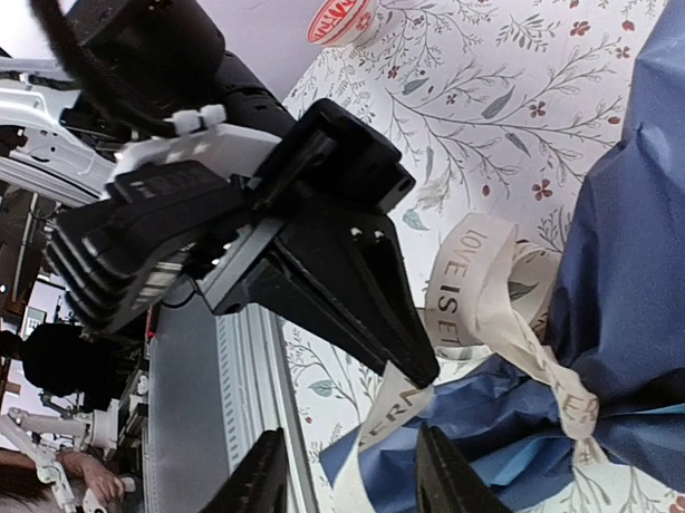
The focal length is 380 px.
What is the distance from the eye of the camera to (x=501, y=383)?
0.149 meters

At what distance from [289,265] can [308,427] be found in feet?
0.716

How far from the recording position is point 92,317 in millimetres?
71

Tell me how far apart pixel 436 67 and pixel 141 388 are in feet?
2.756

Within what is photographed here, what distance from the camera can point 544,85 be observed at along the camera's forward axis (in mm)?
222

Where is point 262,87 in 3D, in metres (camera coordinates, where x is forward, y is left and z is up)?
(0.180, 0.041, 0.087)

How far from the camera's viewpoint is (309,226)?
13.2 centimetres

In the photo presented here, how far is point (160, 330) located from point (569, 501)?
2.675 feet

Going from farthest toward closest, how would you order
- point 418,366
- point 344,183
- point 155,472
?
point 155,472 → point 344,183 → point 418,366

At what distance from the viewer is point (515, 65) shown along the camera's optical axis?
24.6 cm

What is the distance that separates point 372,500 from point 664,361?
0.459 feet

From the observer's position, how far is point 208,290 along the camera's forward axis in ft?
0.504

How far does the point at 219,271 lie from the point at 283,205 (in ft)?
0.133

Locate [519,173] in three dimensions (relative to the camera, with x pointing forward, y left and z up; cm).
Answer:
(22.4, -11.4, 5.3)

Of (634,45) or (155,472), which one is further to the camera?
(155,472)

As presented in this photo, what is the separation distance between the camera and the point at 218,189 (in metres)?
0.096

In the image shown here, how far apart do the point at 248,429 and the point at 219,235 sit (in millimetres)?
337

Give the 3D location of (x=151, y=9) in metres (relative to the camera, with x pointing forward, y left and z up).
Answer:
(0.110, 0.072, 0.092)

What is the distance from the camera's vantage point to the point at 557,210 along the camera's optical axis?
0.196 metres

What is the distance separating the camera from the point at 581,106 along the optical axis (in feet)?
0.644

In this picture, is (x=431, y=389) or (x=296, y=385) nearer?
(x=431, y=389)

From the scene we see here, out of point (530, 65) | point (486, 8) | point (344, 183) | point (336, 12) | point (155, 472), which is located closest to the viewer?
point (344, 183)

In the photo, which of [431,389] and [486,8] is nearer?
[431,389]
